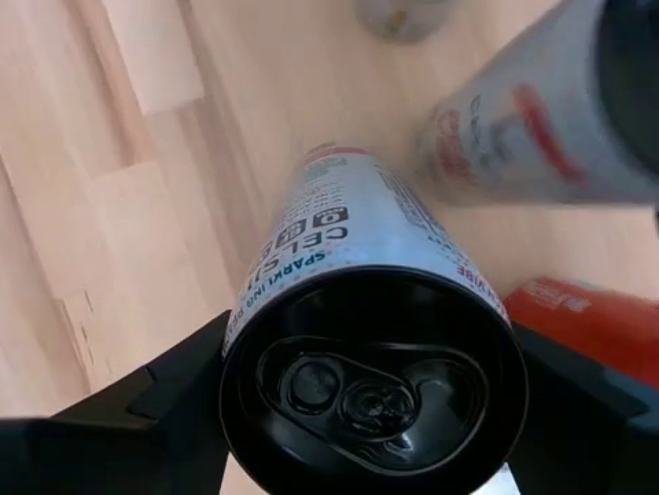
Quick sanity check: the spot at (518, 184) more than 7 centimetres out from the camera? yep
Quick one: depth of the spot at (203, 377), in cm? Its depth is about 7.3 centimetres.
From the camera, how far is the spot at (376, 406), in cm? The spot at (376, 406) sits about 7.6 centimetres away.
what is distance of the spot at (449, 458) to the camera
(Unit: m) 0.077 metres from the camera.
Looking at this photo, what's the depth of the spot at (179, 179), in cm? 28.0 centimetres, roughly.
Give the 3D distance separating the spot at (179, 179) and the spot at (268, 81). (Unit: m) They're about 0.091 metres apart.
